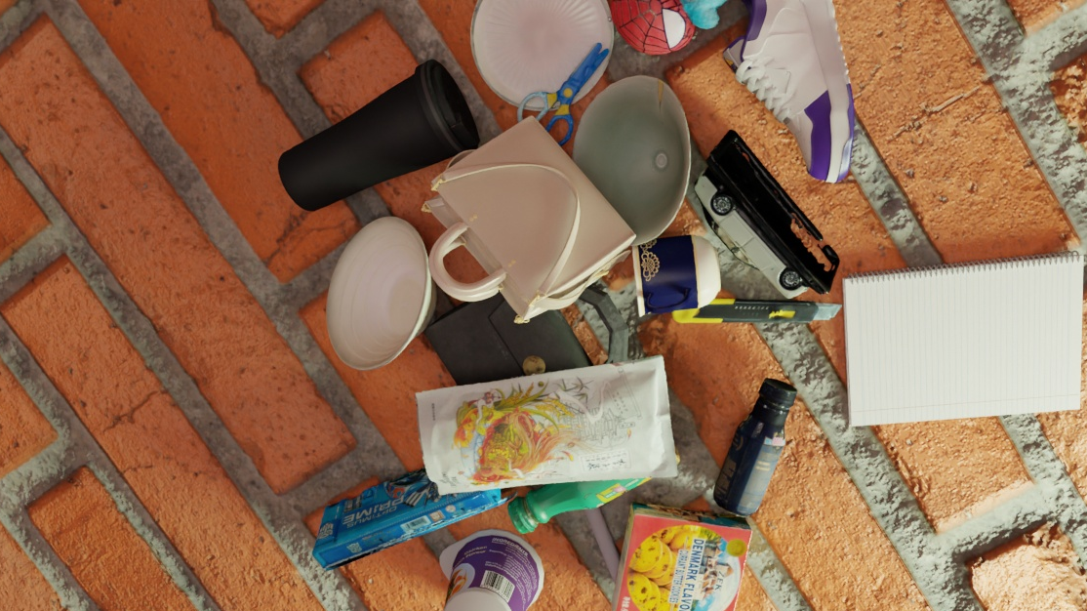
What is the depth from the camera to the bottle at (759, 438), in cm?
102.7
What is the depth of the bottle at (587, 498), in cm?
105.4
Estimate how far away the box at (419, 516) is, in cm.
109.6
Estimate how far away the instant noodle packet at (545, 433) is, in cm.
96.4
